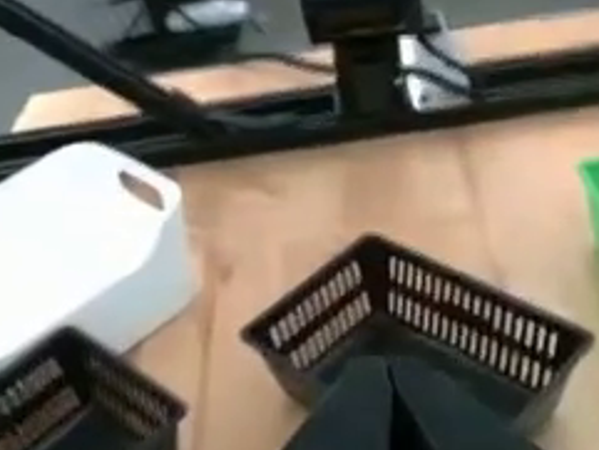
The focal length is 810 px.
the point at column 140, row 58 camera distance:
263.8 centimetres
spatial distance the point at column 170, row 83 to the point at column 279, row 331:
42.5 centimetres
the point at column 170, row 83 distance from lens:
80.5 centimetres
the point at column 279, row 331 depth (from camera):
44.8 centimetres
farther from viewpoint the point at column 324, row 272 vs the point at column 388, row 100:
The point at column 388, row 100
